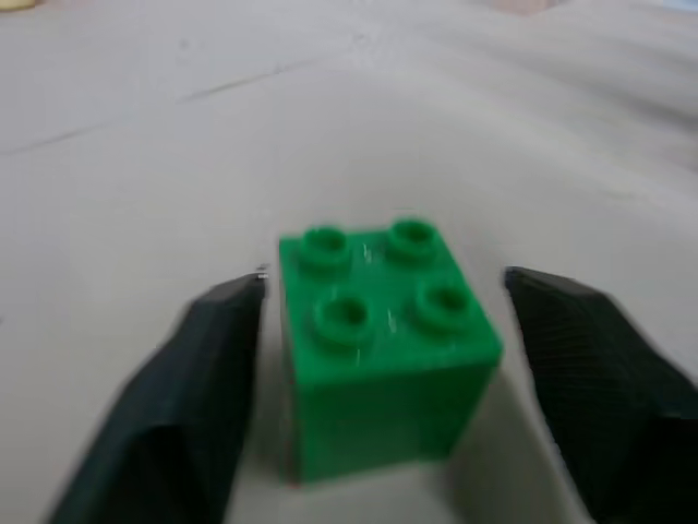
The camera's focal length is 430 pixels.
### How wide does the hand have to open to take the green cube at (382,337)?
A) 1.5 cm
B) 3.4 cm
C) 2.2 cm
B

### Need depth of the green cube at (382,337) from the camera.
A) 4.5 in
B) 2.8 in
B

